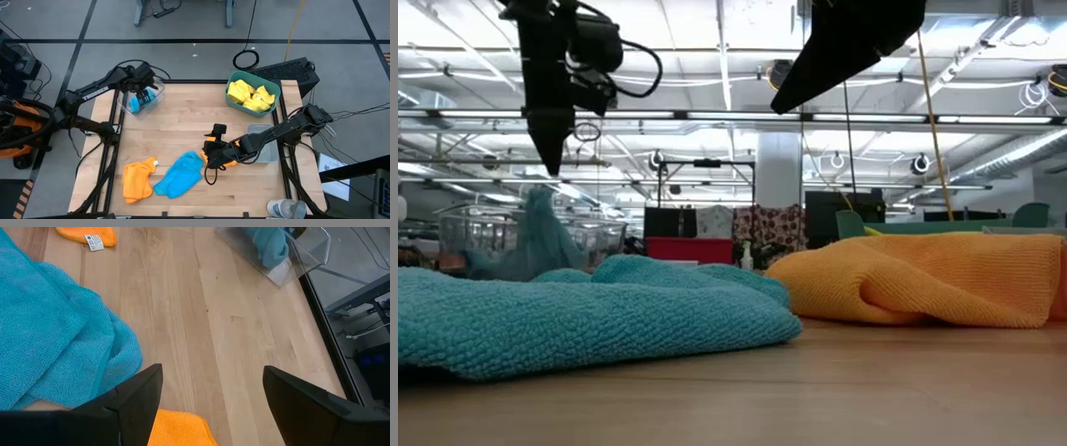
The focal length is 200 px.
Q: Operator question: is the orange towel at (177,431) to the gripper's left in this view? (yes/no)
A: Yes
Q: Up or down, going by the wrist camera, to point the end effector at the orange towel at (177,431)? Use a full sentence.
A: From the wrist cam's viewpoint, getting the tool on the orange towel at (177,431) means going down.
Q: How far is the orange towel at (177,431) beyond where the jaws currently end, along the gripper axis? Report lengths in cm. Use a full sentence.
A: Along the gripper's pointing direction, the orange towel at (177,431) lies ahead of the fingertips by 7.6 cm.
